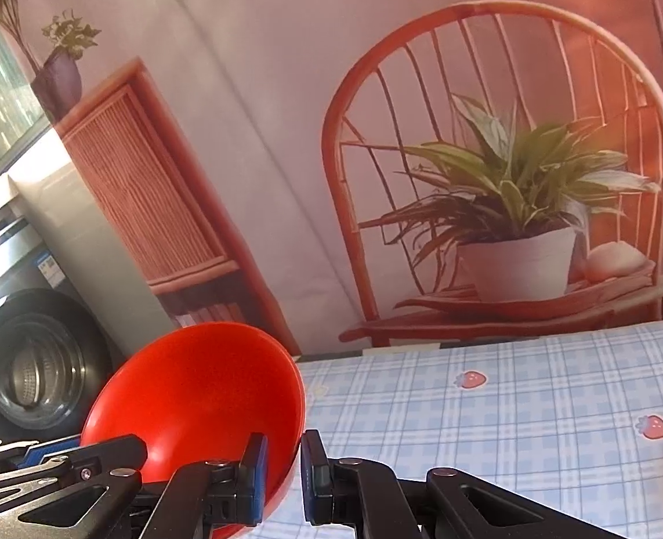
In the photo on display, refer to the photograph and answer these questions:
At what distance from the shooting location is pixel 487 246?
1.569 feet

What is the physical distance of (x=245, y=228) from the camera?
54.2 centimetres

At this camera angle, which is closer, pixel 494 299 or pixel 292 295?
pixel 494 299

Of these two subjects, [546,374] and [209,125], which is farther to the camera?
[209,125]

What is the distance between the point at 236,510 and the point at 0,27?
715mm

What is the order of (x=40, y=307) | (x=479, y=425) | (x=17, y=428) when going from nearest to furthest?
(x=479, y=425)
(x=17, y=428)
(x=40, y=307)

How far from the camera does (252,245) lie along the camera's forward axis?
1.811 feet

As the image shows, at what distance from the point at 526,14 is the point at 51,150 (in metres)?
1.172

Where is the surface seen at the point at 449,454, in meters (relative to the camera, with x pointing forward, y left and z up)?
(0.331, -0.103, -0.150)

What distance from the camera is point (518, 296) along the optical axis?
1.633 feet

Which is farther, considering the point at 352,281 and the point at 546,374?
the point at 352,281

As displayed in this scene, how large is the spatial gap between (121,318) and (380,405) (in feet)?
3.602

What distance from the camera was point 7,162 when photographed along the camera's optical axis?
107.4cm

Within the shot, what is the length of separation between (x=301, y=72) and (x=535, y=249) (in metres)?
0.319

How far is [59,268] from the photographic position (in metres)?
1.161

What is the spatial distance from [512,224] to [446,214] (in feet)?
0.249

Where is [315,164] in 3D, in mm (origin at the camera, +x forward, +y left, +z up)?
(477, 16, 118)

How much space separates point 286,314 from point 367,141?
0.894ft

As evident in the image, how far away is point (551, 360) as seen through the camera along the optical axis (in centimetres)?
38.0

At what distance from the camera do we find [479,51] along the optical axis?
1.211 feet

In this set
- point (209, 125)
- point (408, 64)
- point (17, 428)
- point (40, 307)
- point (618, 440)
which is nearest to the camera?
point (618, 440)

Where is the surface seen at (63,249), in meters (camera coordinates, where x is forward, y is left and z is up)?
(1.160, 0.818, 0.091)

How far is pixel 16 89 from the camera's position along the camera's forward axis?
1141 mm
